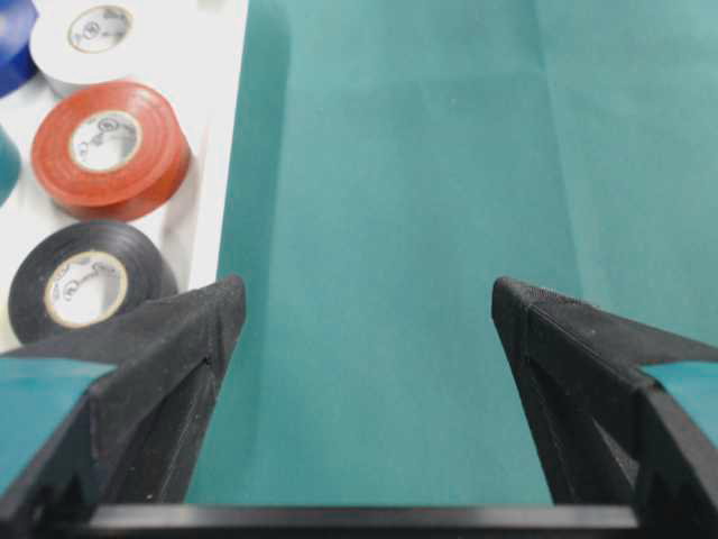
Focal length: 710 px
[request] Estimate how far from the lens the surface at (x=695, y=436) is.
[reply] 3.3 in
[request] Farther one, the surface at (x=690, y=402) or the surface at (x=552, y=372)?
[reply] The surface at (x=552, y=372)
[request] From the camera, how far is the surface at (x=468, y=118)?
[reply] 14.5 in
[request] What's the range from the camera to the surface at (x=134, y=277)?
[reply] 12.5 in
[request] What's the depth to the surface at (x=293, y=75)?
[reply] 15.3 in
[request] Give the depth of the surface at (x=189, y=399) relative to the camera.
[reply] 5.5 in
